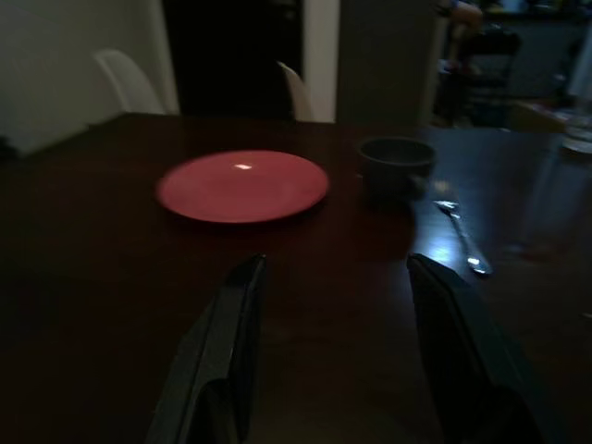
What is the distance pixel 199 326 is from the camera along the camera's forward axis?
0.077 meters

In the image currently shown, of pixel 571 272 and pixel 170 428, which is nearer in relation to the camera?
pixel 170 428

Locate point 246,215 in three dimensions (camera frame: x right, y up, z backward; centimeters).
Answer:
(-5.6, 0.3, -42.5)

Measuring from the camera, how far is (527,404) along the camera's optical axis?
61 mm

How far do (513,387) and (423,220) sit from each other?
375 mm

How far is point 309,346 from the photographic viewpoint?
266mm

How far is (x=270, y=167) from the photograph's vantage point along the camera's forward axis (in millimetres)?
531

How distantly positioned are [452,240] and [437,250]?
28 millimetres

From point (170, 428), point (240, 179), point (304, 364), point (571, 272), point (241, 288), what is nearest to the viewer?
point (170, 428)

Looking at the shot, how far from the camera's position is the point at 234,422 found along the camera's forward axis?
68 millimetres

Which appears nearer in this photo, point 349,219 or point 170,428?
point 170,428

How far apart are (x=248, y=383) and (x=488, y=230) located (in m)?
0.400

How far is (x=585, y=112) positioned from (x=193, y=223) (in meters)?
0.644

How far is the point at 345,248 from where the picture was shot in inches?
14.83

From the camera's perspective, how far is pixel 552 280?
13.34 inches

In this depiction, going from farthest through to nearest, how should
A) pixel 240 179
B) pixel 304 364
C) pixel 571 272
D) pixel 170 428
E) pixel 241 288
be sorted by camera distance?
pixel 240 179 → pixel 571 272 → pixel 304 364 → pixel 241 288 → pixel 170 428

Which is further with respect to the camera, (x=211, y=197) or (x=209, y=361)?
(x=211, y=197)

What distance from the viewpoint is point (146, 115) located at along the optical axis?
0.864 metres

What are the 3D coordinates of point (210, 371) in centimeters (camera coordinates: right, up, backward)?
(-1.5, -2.8, -6.8)

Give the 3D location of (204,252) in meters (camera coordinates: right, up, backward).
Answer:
(-0.090, -0.035, -0.370)

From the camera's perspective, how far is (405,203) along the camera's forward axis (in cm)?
45.4

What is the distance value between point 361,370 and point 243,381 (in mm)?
194

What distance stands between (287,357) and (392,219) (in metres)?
0.224
